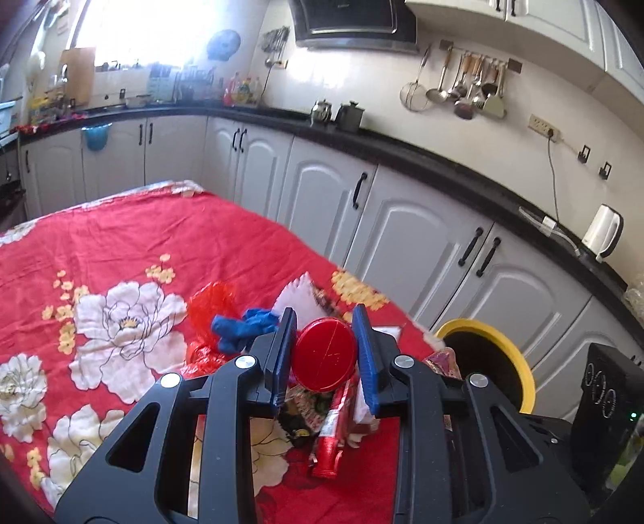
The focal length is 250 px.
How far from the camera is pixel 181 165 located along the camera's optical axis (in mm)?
1332

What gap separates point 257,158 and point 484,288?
1079 mm

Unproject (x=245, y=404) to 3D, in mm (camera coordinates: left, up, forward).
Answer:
(25, -46, 69)

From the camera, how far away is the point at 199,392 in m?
0.070

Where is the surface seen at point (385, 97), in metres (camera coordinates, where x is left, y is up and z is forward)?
(-0.351, 0.898, 1.121)

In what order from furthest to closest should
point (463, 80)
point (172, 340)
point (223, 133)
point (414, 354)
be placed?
point (223, 133), point (463, 80), point (414, 354), point (172, 340)

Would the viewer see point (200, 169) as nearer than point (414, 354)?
No

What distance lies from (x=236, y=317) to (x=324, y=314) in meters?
0.094

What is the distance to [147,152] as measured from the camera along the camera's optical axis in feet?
3.611

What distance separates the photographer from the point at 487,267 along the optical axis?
589mm

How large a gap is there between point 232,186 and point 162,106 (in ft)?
2.684

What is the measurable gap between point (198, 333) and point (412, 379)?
0.654 ft

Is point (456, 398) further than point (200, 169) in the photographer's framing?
No

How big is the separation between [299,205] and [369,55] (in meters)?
1.040

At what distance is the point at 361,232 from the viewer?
843 mm

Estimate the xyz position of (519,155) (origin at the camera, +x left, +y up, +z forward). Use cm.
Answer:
(-90.4, 48.1, 79.2)

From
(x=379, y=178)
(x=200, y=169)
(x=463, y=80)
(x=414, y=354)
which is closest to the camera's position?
(x=414, y=354)

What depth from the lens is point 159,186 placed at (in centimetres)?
51.7

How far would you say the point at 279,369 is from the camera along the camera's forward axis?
0.083 m

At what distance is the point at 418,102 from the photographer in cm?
100.5

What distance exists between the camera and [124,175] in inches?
41.40

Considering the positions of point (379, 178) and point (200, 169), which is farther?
point (200, 169)

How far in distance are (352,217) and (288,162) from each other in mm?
373
